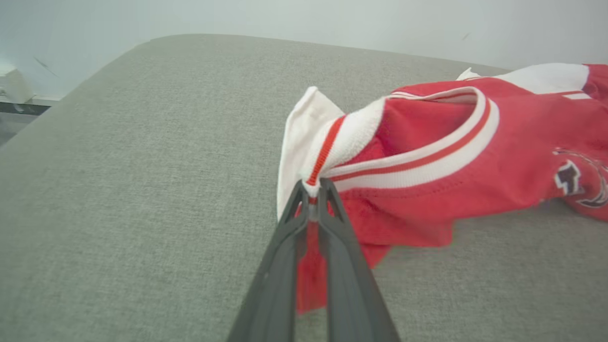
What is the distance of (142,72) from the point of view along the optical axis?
284 mm

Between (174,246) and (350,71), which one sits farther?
(350,71)

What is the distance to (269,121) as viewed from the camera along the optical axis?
21.4cm

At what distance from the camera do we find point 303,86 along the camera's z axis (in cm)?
25.8

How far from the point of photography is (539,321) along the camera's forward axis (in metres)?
0.12

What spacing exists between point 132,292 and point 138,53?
32.2 cm

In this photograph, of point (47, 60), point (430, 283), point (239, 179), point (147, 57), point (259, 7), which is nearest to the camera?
point (430, 283)

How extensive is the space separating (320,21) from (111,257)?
1.778 ft

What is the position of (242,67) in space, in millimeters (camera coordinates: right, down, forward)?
(-71, -122, 286)

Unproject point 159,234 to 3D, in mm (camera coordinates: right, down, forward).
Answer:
(-89, 39, 147)

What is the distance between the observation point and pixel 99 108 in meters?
0.23

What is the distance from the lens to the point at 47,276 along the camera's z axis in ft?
0.43

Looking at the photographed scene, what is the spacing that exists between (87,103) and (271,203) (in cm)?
22.9

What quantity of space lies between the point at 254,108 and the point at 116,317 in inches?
7.07

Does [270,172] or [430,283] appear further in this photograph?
[270,172]

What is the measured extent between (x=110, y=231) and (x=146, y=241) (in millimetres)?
27

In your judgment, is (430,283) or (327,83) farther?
(327,83)

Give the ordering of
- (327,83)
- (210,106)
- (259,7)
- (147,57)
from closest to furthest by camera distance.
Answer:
(210,106), (327,83), (147,57), (259,7)

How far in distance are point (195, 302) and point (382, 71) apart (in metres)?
0.30

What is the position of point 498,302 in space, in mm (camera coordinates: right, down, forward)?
(111, 75, 126)

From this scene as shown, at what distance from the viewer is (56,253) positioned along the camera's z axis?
13.9 cm

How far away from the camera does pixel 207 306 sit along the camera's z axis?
12.4cm

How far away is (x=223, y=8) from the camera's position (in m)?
0.51
